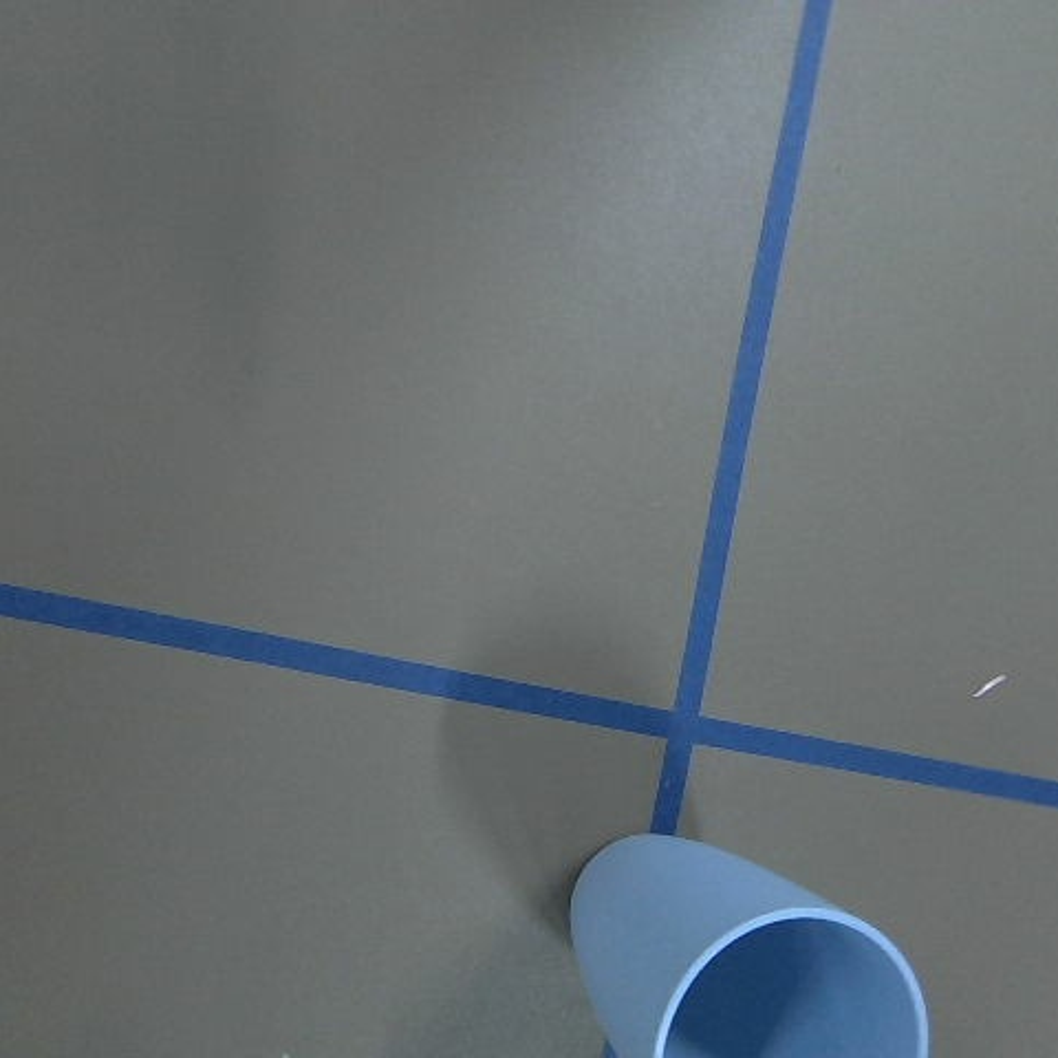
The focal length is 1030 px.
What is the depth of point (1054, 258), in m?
0.39
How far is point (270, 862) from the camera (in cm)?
33.9
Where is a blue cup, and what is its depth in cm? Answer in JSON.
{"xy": [732, 924], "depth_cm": 26.2}
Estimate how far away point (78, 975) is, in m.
0.33
